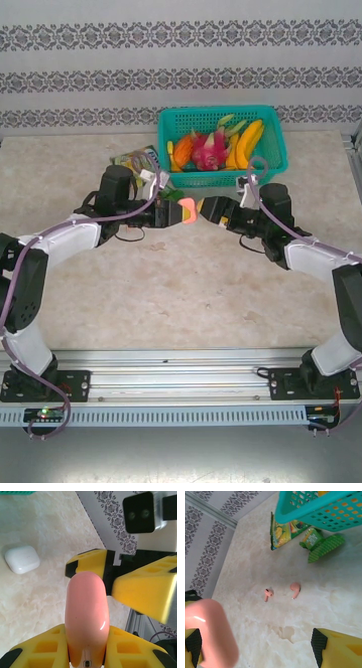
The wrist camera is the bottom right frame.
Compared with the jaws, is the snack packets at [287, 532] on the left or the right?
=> Easy: right.
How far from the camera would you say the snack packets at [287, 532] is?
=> Its depth is about 33.9 cm.
